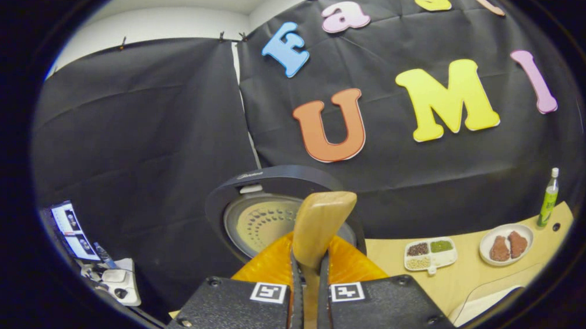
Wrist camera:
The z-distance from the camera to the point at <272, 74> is 852 mm.
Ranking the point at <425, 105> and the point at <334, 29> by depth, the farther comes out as the point at <334, 29>.
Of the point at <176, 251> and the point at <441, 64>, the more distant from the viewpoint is the point at <176, 251>.
